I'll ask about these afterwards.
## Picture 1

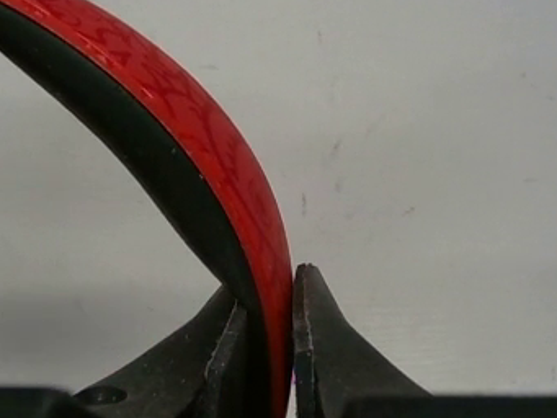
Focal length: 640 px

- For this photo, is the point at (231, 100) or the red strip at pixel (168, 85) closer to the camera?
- the red strip at pixel (168, 85)
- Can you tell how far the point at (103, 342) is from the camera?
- 14.2 inches
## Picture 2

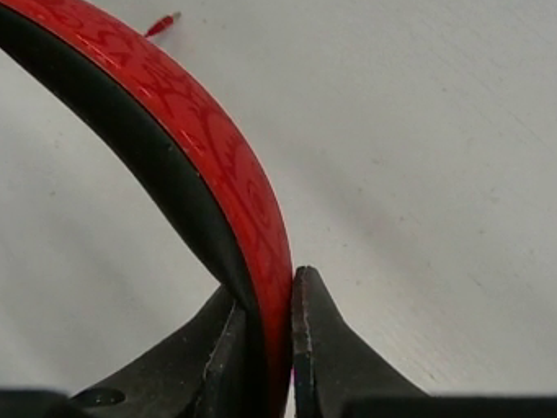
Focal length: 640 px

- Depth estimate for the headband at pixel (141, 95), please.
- 4.3 inches
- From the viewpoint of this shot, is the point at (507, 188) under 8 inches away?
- no
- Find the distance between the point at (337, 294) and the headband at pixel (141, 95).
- 11.0 inches
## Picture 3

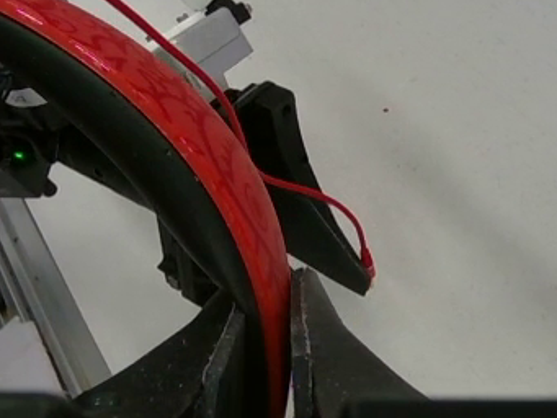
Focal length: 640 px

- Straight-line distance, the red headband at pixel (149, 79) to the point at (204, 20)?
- 6.9 inches
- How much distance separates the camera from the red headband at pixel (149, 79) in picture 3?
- 4.3 inches
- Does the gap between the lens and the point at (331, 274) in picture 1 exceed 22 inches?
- no
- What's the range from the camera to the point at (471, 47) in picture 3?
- 21.2 inches
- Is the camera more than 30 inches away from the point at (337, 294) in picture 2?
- no
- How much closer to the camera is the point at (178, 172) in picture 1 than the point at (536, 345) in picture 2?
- 9.7 inches
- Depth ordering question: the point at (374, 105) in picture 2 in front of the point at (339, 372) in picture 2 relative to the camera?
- no
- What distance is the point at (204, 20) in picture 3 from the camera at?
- 10.8 inches
